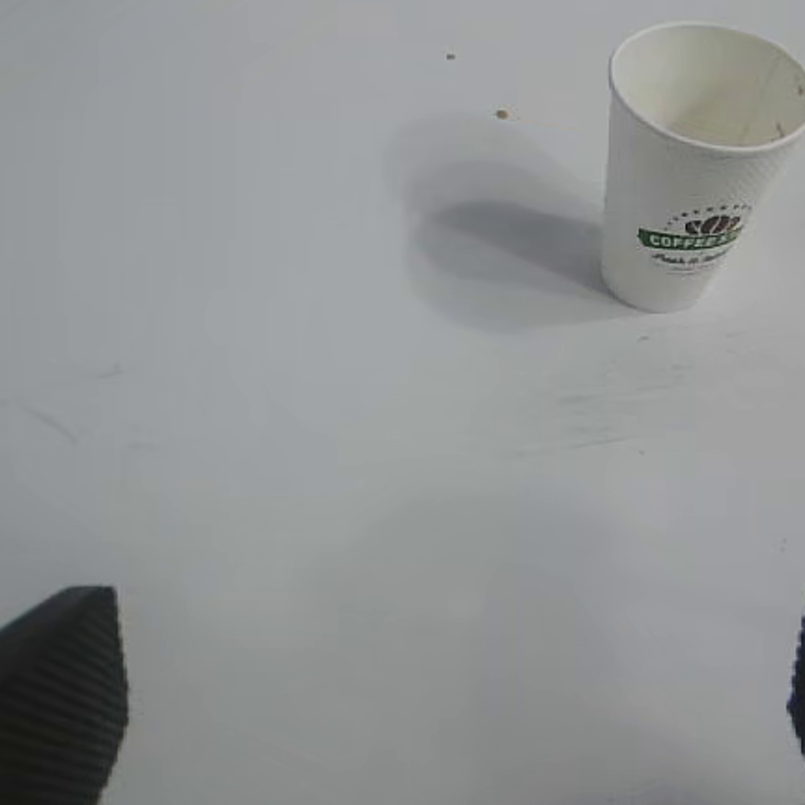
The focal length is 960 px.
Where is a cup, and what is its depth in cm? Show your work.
Position in the image: (712, 103)
Endpoints: (607, 164), (775, 171)
Apparent size = √((775 - 607)² + (171 - 164)²) = 168 px
Real size ≈ 7.3 cm
Depth = focal length · real size / apparent size = 960 · 7.3 / 168 = 41.7 cm
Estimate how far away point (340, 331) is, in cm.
46.0
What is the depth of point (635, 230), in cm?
43.4
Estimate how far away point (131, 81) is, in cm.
55.4
